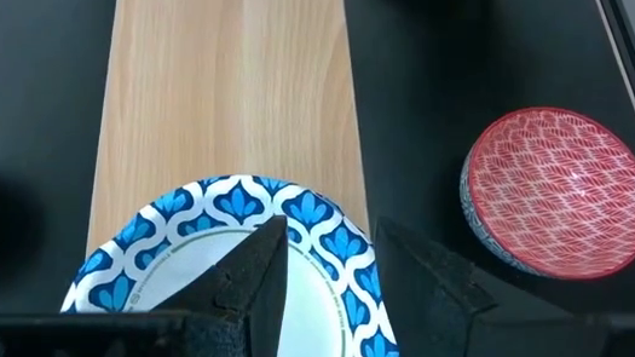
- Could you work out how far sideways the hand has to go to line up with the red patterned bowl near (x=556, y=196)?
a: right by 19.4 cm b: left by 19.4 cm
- a
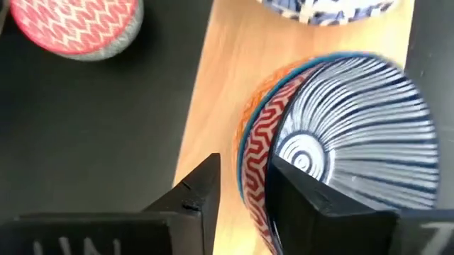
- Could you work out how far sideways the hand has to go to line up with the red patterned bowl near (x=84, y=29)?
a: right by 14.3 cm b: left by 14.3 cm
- b
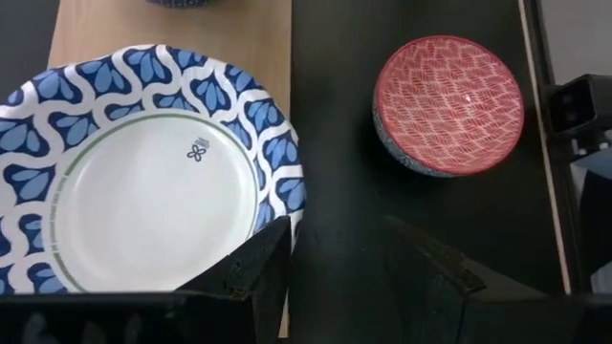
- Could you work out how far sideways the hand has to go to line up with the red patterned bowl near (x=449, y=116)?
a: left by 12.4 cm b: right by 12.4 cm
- b
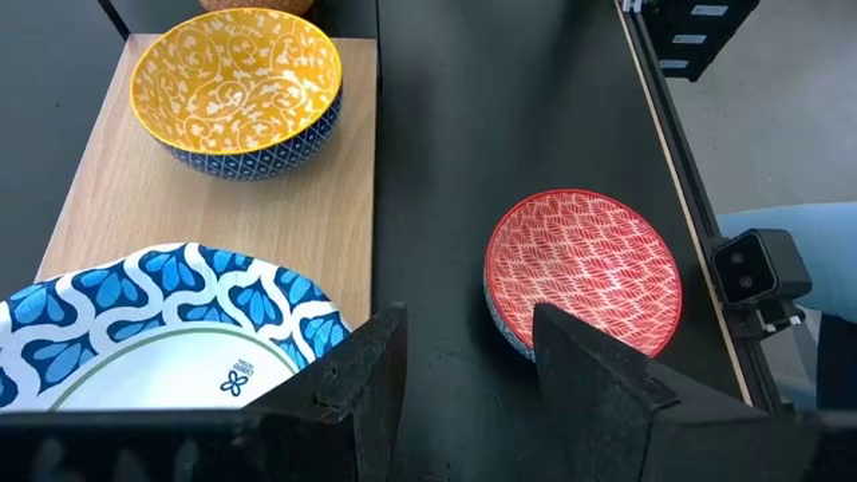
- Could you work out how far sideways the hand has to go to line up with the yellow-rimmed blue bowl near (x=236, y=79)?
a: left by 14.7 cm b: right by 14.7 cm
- a
